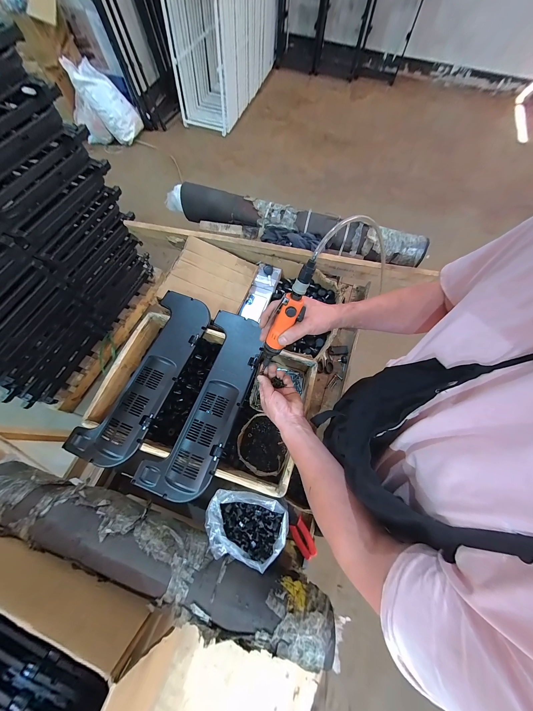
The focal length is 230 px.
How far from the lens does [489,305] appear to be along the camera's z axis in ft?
0.83

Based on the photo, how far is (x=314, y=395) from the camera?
82.4cm

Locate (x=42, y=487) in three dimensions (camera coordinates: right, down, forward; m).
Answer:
(-0.505, 0.298, 0.519)

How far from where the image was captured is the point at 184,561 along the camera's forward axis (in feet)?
1.53

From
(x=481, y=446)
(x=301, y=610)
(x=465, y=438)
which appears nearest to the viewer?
(x=481, y=446)

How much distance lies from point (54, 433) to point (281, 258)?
125.7 cm

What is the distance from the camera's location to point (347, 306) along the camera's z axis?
453 millimetres

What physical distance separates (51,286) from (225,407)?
1085 millimetres

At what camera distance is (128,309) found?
157.4cm

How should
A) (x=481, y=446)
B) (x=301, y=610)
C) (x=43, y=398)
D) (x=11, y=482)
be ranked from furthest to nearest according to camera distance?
(x=43, y=398) > (x=11, y=482) > (x=301, y=610) > (x=481, y=446)

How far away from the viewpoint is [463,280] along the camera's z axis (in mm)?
344

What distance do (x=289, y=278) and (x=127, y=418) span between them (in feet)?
2.23

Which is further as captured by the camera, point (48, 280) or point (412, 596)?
point (48, 280)

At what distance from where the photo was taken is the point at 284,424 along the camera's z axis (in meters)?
0.49

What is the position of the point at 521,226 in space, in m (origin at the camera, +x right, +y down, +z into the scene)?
(0.298, -0.151, 0.268)

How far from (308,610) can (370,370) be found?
64.4 centimetres

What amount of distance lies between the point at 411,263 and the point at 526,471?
2.662 feet

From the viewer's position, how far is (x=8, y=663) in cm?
38.1

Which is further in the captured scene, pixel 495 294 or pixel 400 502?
pixel 400 502

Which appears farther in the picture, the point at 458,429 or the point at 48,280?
the point at 48,280

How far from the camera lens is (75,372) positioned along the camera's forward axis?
4.505 ft

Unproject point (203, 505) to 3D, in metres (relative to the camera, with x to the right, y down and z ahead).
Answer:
(-0.198, 0.469, 0.722)

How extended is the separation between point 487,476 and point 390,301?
32.5 cm
